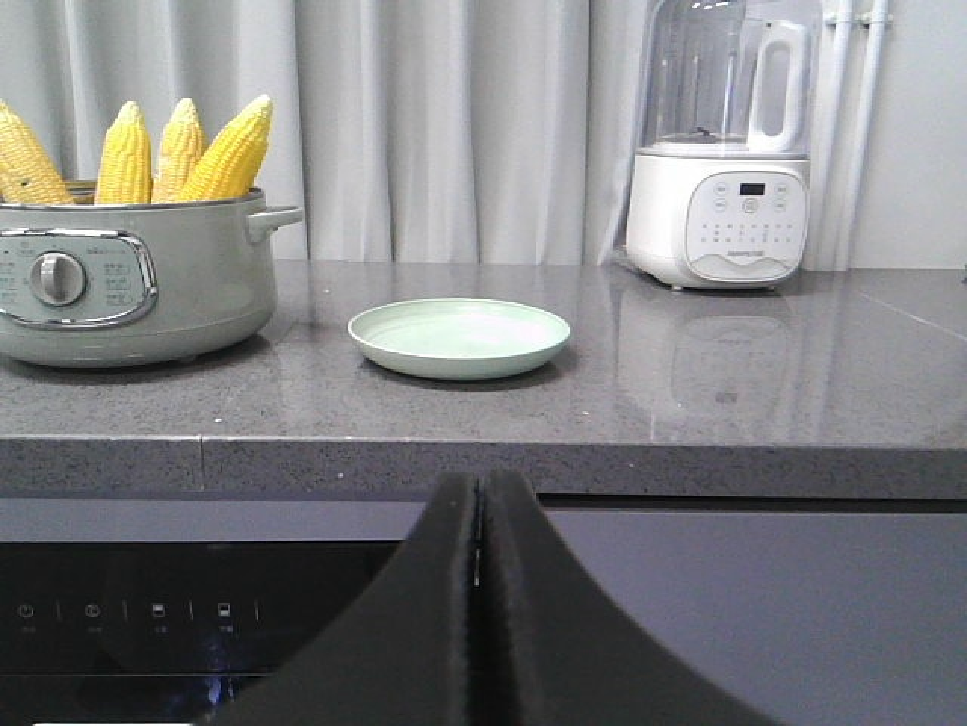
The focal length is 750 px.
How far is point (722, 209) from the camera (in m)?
0.885
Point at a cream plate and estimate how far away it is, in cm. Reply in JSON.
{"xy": [455, 339], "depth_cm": 69.5}
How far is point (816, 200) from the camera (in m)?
1.095
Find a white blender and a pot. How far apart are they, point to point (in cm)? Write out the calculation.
White blender: pixel (719, 182), depth ≈ 87.7 cm
Pot: pixel (106, 283), depth ≈ 55.7 cm
Gap in the image plane ≈ 57.1 cm
Depth gap = 87.7 − 55.7 = 32.0 cm
Distance = √(gap in the image plane² + depth gap²) = √(57.1² + 32.0²) = 65.5 cm
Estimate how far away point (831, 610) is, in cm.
56.1
